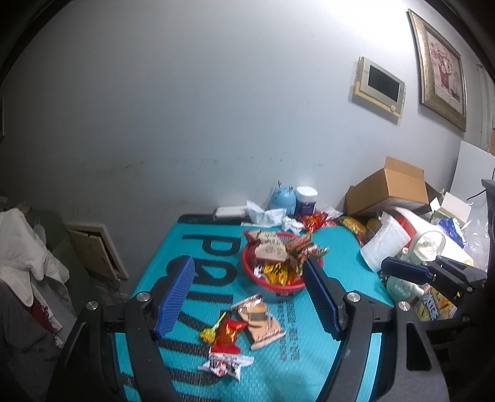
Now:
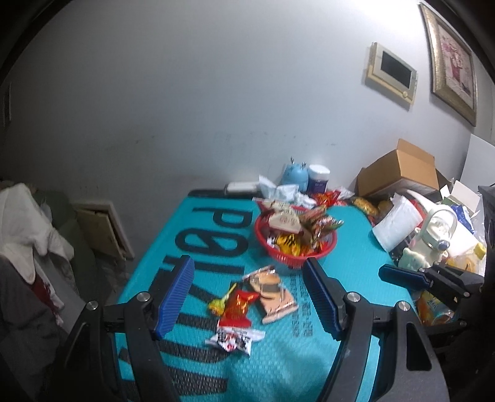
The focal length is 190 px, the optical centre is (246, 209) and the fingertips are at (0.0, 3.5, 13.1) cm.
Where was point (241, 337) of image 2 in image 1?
[231, 364]
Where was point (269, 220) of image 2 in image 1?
[255, 251]
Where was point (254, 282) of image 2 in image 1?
[242, 312]
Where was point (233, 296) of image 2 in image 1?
[222, 324]
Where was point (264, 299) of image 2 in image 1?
[252, 328]
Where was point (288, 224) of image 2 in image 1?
[274, 253]
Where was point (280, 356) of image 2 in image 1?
[269, 379]
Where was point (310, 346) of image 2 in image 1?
[298, 368]
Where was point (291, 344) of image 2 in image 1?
[279, 367]
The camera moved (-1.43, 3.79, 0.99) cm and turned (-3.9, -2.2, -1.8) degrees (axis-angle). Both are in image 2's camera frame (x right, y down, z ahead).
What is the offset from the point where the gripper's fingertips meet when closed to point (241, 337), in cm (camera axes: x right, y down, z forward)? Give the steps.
Match in image 1: (231, 364)
Lens distortion: too large to triangulate
Depth by eye ≈ 21.7 cm
Right of the camera ≈ -0.7 cm
Down from the camera ≈ 17.7 cm
From the fingertips = (right, down, depth) - fingertips = (-0.7, 17.7, 21.7) - (0.0, 3.5, 13.1) = (-0.7, 14.2, 8.6) cm
Is that point where the fingertips would close? no
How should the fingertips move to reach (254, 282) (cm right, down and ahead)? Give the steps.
Match in image 1: (242, 312)
Lens distortion: too large to triangulate
Depth by eye ≈ 31.1 cm
Right of the camera ≈ 1.4 cm
Down from the camera ≈ 12.7 cm
From the fingertips = (right, down, depth) - fingertips = (1.4, 12.7, 31.1) - (0.0, 3.5, 13.1) = (1.4, 9.2, 18.0) cm
Is that point where the fingertips would close? no
